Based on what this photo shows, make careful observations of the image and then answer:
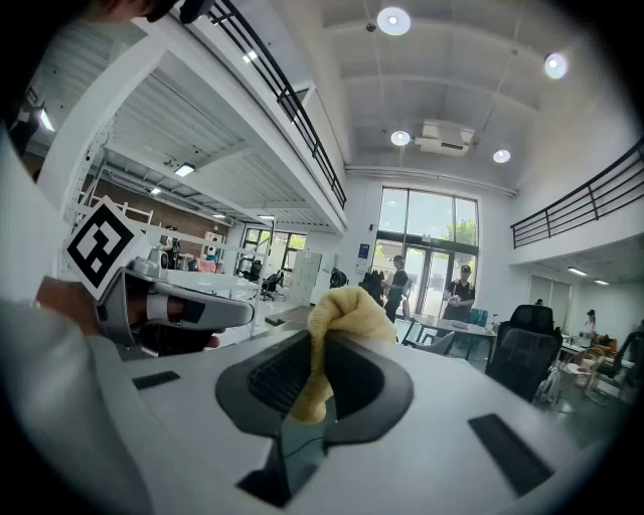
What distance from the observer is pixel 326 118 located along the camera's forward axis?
3.168m

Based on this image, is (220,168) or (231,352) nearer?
(231,352)

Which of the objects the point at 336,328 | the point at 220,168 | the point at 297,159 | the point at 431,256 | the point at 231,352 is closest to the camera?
the point at 231,352

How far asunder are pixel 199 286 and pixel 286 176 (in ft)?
6.276

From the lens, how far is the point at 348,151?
14.115 ft

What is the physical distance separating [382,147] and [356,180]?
148.1cm

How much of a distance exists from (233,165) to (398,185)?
4.927 meters

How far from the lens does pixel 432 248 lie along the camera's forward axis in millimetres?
4090

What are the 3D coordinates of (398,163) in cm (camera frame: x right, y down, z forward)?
(259.3, -308.3, 428.2)

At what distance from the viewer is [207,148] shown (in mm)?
1855

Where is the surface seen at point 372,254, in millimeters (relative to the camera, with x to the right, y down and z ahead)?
(1621, -25, 4621)

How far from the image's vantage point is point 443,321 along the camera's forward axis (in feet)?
5.379

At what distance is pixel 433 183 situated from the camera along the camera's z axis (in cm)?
405.2

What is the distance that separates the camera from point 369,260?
4.626m

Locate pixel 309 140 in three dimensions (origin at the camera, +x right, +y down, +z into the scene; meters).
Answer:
(-0.235, -2.316, 2.609)

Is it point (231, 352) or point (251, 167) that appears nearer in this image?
point (231, 352)

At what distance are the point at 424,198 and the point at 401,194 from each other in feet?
2.519

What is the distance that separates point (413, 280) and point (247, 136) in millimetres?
5111

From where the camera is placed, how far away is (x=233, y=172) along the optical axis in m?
2.647

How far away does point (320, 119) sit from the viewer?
2932mm

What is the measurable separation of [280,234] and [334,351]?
237.85 inches

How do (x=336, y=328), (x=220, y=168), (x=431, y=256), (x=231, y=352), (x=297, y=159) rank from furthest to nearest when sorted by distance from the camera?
(x=431, y=256), (x=220, y=168), (x=297, y=159), (x=336, y=328), (x=231, y=352)

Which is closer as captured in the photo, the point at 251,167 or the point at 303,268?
the point at 251,167
